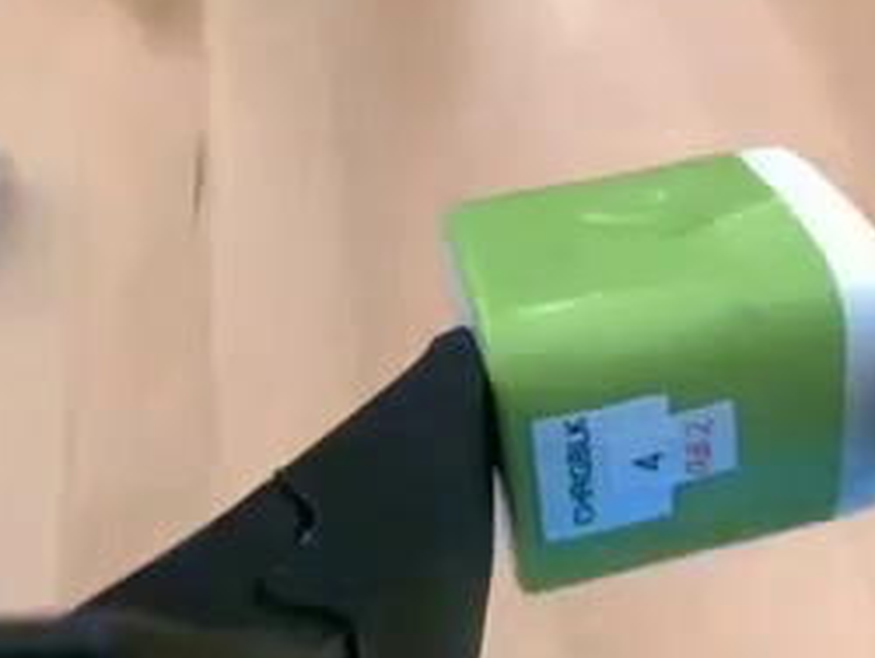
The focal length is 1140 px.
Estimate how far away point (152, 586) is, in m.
0.062
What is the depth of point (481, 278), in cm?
10.4
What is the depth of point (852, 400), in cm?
10.2
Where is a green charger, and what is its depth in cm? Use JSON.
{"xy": [691, 386], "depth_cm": 9.7}
